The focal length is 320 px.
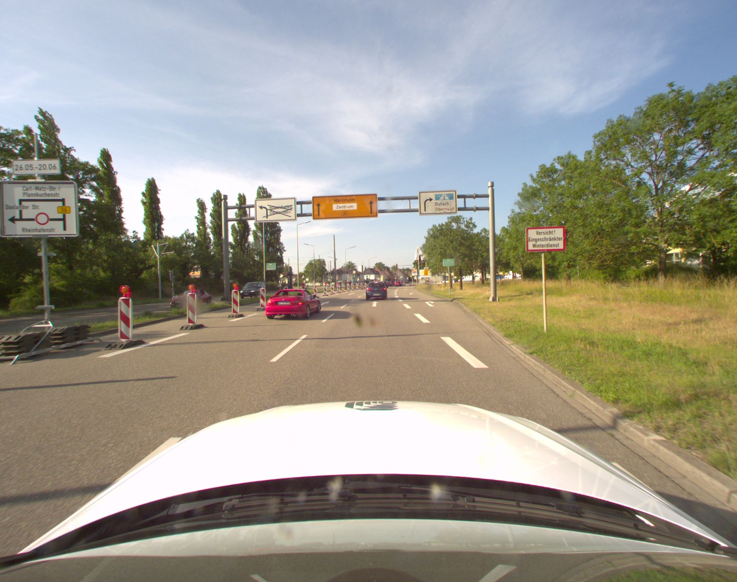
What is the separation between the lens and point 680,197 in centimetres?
1645

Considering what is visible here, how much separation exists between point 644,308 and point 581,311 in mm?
2040

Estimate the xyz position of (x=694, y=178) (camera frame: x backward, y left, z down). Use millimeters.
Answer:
(-13625, -13988, -4793)

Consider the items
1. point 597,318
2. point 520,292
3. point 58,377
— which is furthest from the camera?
point 520,292

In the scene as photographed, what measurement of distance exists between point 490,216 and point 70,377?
2020 cm

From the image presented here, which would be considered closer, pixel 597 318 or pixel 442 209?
pixel 597 318

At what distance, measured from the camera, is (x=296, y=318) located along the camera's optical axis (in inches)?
514

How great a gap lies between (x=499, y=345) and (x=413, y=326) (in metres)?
3.28

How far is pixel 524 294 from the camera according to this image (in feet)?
73.8

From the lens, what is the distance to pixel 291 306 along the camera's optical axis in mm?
12047

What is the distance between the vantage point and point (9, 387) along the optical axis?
15.8ft

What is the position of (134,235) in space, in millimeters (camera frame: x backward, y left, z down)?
(-30294, 22515, -5300)

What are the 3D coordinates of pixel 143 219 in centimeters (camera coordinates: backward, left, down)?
(-6659, 4767, -1496)

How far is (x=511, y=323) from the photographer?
9649 mm

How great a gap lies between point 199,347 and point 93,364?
6.16 ft

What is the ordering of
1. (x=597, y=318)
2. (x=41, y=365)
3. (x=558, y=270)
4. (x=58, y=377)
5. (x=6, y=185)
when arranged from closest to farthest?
(x=58, y=377) → (x=41, y=365) → (x=6, y=185) → (x=597, y=318) → (x=558, y=270)

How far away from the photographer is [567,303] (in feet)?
48.6

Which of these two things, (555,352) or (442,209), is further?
(442,209)

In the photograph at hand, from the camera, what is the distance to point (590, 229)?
651 inches

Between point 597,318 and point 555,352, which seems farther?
point 597,318

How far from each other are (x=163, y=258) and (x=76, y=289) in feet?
75.4

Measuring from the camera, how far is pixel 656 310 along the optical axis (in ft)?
35.0

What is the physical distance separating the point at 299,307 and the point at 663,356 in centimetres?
1019
